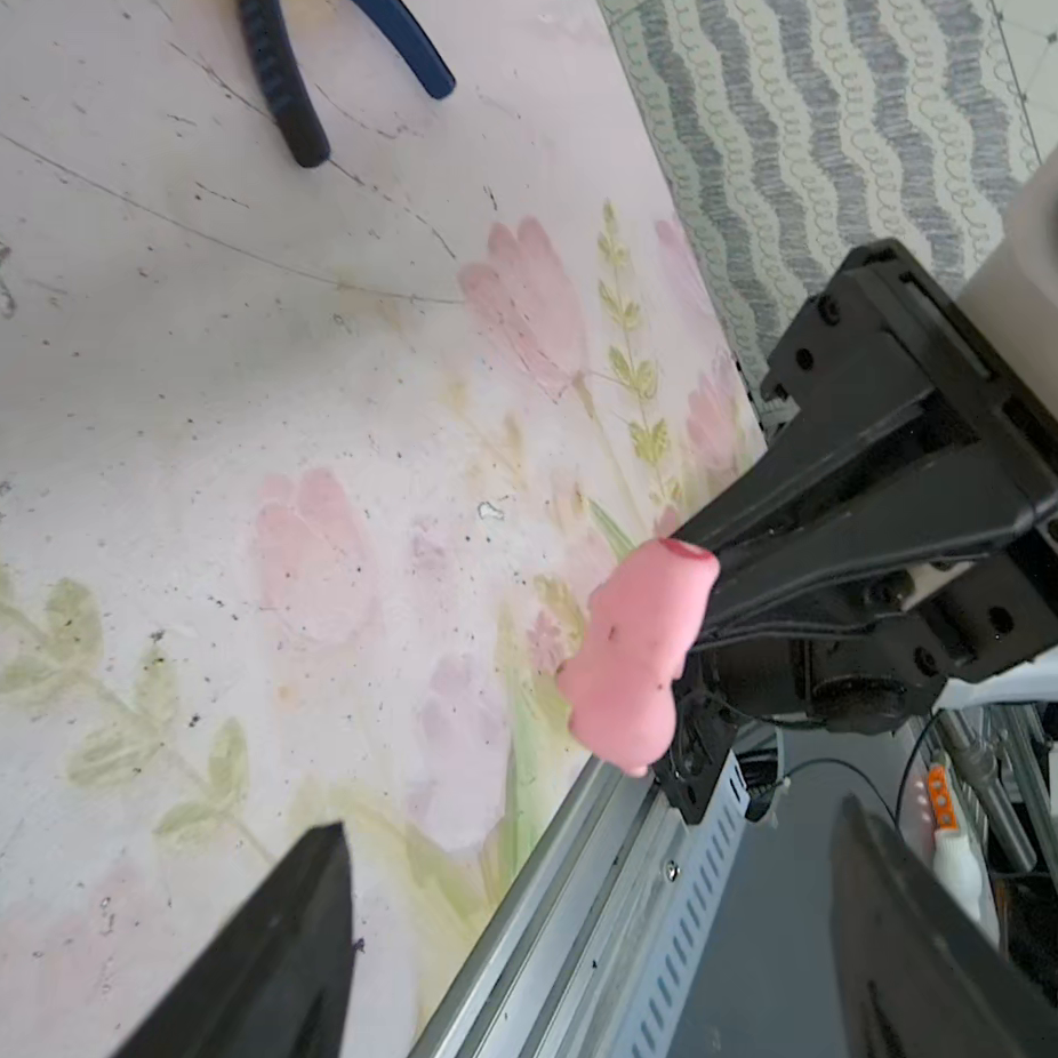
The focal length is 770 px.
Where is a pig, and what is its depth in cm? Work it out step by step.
Location: (635, 665)
Edges: (601, 759), (660, 539)
Size in the image = √((660 - 601)² + (759 - 539)²) = 228 px
Actual size ≈ 4.4 cm
Distance = focal length · actual size / size in the image = 770 · 4.4 / 228 = 14.9 cm
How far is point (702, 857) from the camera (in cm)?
46.0
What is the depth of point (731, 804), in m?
0.50
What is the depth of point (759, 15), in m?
0.66
